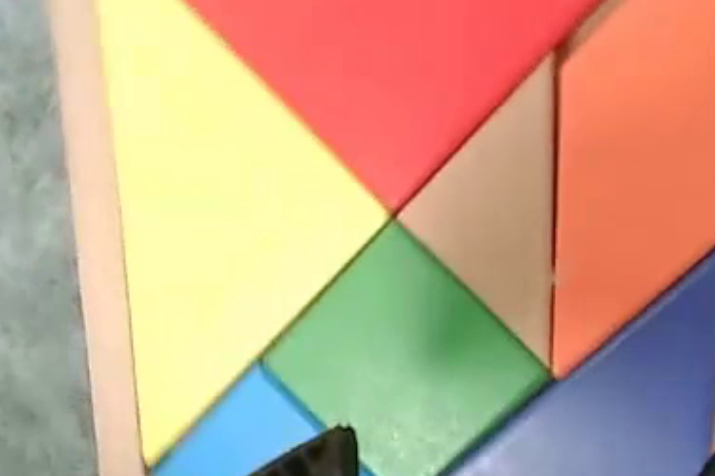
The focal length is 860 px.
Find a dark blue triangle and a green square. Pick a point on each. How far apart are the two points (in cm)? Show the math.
Dark blue triangle: pixel (611, 436), depth ≈ 14.4 cm
Green square: pixel (407, 357), depth ≈ 15.1 cm
Difference across the image ≈ 3.7 cm
Depth difference = 15.1 − 14.4 = 0.7 cm
Total distance = √(difference across the image² + depth difference²) = √(3.7² + 0.7²) = 3.8 cm
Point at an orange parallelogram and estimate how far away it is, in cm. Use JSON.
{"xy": [651, 151], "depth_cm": 13.1}
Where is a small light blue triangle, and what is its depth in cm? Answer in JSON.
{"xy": [221, 444], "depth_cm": 16.8}
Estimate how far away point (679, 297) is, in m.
0.135
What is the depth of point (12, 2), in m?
0.164
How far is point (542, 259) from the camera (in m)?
0.140
